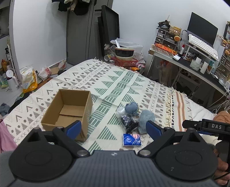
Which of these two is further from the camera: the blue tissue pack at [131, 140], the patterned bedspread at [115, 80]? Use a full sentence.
Of the blue tissue pack at [131, 140] and the patterned bedspread at [115, 80], the one sitting further away is the patterned bedspread.
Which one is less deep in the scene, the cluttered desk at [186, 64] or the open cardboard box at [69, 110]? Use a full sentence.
Of the two, the cluttered desk at [186, 64] and the open cardboard box at [69, 110], the one nearest the camera is the open cardboard box.
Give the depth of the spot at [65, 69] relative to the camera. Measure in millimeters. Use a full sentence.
Looking through the camera, the spot at [65, 69] is about 1558 millimetres away.
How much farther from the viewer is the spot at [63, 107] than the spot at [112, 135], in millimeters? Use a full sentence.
The depth gap between the spot at [112, 135] and the farther spot at [63, 107] is 71 millimetres.
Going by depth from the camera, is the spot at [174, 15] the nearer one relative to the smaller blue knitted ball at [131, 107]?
No.
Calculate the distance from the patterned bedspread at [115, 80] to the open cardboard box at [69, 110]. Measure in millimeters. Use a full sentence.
The segment joining the patterned bedspread at [115, 80] and the open cardboard box at [69, 110] has a length of 362 millimetres.
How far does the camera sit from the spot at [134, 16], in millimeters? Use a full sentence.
The spot at [134, 16] lies at roughly 933 millimetres from the camera.
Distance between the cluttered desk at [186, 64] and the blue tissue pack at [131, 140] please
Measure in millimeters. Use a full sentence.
The segment joining the cluttered desk at [186, 64] and the blue tissue pack at [131, 140] has a length of 717 millimetres.
